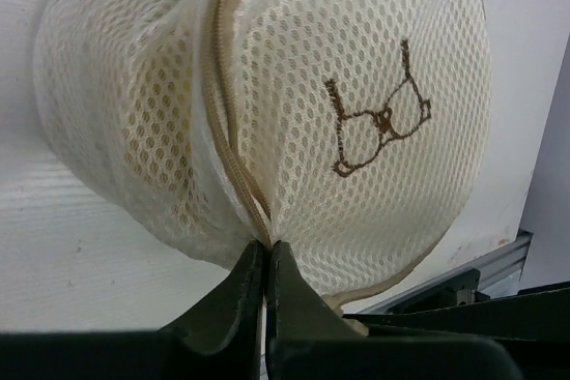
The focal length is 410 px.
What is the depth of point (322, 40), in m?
0.137
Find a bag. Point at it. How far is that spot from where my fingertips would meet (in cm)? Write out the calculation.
Where the fingertips would meet: pixel (275, 247), depth: about 14.8 cm
Bag: pixel (266, 84), depth: about 13.3 cm
Ahead = object depth - fingertip depth = 13.3 - 14.8 = -1.5 cm
Right of the fingertips: about -0.2 cm
Down from the fingertips: about -5.6 cm
Distance = sqrt(ahead^2 + right^2 + down^2) = sqrt((-1.5)^2 + (-0.2)^2 + (-5.6)^2) = 5.8 cm
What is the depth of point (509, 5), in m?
0.470
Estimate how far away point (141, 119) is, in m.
0.134
